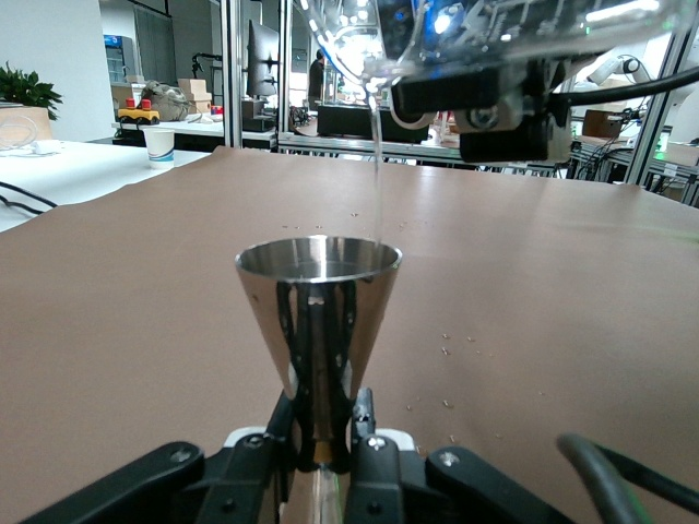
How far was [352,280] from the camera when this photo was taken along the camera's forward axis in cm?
10.1

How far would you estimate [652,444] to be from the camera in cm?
25.9

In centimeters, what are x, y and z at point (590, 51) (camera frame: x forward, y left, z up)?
(15.4, -8.7, 7.9)

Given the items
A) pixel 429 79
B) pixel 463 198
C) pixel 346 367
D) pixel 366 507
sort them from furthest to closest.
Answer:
pixel 463 198
pixel 429 79
pixel 346 367
pixel 366 507

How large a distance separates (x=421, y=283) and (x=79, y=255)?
37.3cm

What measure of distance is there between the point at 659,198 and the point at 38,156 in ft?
4.980

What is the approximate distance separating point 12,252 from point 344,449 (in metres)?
0.493

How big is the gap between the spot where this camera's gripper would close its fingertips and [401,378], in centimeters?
14.5

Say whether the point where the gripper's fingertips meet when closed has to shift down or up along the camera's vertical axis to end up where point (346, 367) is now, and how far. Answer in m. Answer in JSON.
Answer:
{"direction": "up", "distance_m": 0.035}

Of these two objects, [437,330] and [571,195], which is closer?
[437,330]

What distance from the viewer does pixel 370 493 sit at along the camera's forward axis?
91mm

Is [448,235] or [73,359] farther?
[448,235]

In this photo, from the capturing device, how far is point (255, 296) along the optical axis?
106 millimetres

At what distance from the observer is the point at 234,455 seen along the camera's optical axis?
113 mm

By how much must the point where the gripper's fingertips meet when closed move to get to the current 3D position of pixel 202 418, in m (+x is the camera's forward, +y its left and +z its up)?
(0.086, 0.079, -0.028)

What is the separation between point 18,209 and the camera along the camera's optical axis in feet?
1.996

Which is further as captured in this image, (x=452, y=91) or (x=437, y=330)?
(x=437, y=330)

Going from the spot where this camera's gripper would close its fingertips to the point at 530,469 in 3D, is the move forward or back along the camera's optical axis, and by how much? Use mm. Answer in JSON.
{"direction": "forward", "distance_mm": 70}

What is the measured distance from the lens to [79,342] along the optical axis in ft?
1.018

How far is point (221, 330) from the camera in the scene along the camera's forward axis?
0.341 metres

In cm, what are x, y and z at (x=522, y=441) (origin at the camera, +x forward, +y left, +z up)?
(25.3, -10.2, -10.6)

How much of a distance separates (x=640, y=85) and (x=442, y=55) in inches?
5.32

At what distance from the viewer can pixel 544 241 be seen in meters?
0.636

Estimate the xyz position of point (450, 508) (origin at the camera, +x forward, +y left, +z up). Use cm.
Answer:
(10.4, -2.4, -6.0)

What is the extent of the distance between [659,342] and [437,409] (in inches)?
9.64

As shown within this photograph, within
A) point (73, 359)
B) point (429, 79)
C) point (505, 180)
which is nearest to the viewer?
point (429, 79)

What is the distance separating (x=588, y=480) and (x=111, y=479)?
223mm
